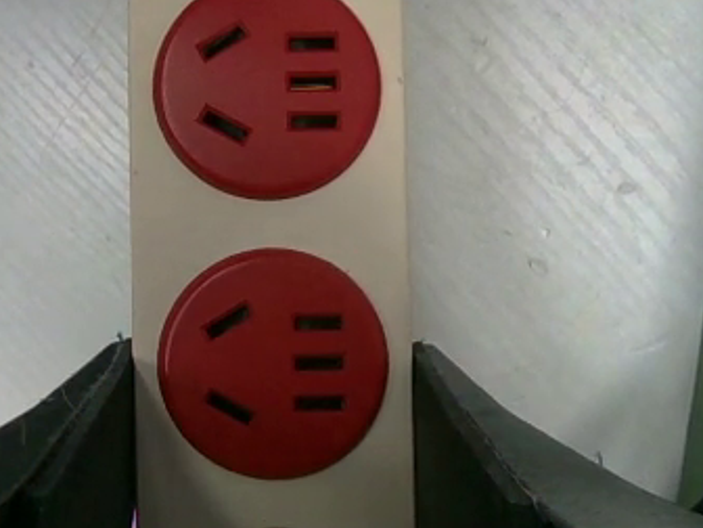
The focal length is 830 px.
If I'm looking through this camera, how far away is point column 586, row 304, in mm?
Point column 586, row 304 sits about 185 millimetres away.

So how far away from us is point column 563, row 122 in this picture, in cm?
Around 18.1 centimetres.

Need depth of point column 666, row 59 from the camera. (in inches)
Somewhere near 7.0 inches.

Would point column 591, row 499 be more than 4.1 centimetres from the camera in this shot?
yes

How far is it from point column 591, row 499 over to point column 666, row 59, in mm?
They're about 124 millimetres apart.

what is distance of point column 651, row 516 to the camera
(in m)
Approximately 0.076 metres.

